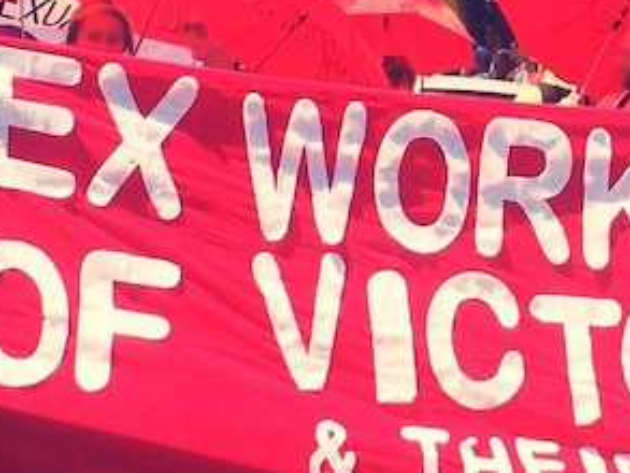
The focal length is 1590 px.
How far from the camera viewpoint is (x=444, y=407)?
3332 mm

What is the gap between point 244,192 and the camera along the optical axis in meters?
3.47

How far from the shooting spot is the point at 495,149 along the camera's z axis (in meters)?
3.44

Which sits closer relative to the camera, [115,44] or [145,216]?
[145,216]

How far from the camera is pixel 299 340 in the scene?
338 cm

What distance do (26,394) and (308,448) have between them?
0.58m

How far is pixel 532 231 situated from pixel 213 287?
2.25 ft

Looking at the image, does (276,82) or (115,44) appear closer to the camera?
(276,82)

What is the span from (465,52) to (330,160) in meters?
6.38

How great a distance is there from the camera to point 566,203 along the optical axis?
11.2 feet

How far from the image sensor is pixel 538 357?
3.34 meters

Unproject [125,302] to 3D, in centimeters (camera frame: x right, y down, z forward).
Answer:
(-39, 14, 342)

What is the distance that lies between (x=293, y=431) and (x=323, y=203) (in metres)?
0.50

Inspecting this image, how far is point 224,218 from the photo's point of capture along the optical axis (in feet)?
11.3

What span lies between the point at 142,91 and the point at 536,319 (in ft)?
3.20

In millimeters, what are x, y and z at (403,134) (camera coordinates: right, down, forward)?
(191, -220, 3461)

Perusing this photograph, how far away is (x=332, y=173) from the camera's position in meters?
3.47

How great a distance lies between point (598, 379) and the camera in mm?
3318

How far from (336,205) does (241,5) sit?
3.60 m

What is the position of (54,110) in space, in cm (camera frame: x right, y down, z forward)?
(-55, -26, 351)

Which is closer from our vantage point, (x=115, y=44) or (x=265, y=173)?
(x=265, y=173)
